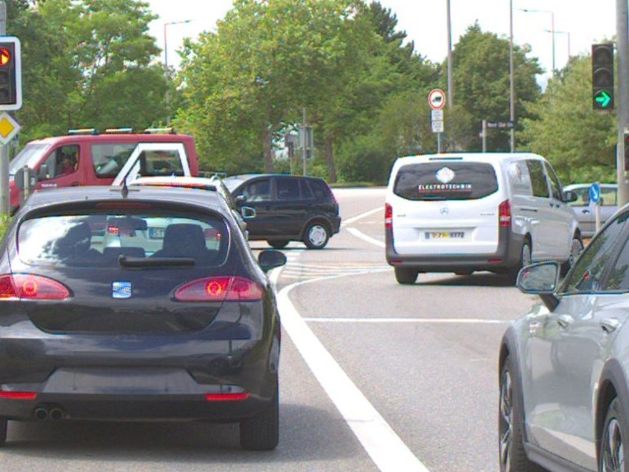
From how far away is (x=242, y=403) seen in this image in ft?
47.8

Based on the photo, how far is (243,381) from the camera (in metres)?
14.8

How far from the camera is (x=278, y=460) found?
15.2 metres

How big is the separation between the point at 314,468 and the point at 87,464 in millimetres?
1203

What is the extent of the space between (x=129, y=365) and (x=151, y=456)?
101 centimetres

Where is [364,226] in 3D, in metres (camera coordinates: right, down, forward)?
(1.01, -0.18, 57.36)

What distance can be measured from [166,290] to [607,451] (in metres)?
3.89

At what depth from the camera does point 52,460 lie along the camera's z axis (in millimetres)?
15021

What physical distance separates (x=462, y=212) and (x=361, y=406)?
20368mm

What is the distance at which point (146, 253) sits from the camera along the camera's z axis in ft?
50.2

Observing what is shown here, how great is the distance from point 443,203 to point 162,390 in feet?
80.9

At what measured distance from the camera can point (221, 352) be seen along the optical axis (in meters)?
14.8

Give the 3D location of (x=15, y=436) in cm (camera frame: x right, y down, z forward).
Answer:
(-160, 106, 1500)

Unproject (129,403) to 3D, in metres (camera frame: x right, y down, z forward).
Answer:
(-0.95, 0.85, 14.46)

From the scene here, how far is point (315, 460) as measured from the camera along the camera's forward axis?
15.3 metres

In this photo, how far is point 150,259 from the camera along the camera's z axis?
15.2 metres

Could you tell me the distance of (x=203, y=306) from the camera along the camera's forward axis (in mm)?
14666
